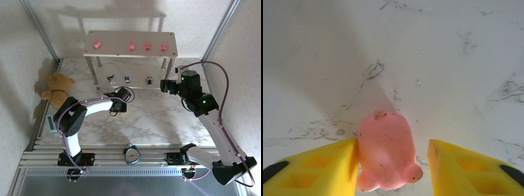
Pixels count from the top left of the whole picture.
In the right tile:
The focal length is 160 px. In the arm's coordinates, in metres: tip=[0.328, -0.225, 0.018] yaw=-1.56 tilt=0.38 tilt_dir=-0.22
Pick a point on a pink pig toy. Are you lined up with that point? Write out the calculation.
Pink pig toy: pixel (385, 151)
Going straight down, the gripper lands at: (394, 147)
Error right in the picture: about -0.006 m
Error up in the picture: about 0.004 m
Picture right, in the arm's axes = (cos(yaw), sin(yaw)) = (cos(-1.56), sin(-1.56)) = (0.011, -1.000)
Picture up, in the arm's axes = (-sin(yaw), cos(yaw)) = (1.000, 0.011)
Move = error right * picture right + error up * picture up = -0.006 * (0.011, -1.000) + 0.004 * (1.000, 0.011) = (0.004, 0.006) m
Target = tip + move = (0.328, -0.225) + (0.004, 0.006) = (0.332, -0.219) m
Distance to move = sqrt(0.004^2 + 0.006^2) = 0.007 m
Lined up (within 0.02 m)? 0.007 < 0.02, so yes
